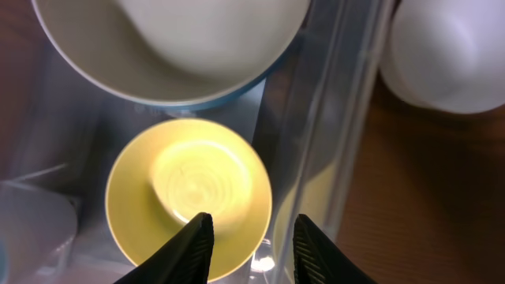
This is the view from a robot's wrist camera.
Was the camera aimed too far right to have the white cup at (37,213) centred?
Yes.
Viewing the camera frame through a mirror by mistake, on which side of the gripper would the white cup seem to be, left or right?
Right.
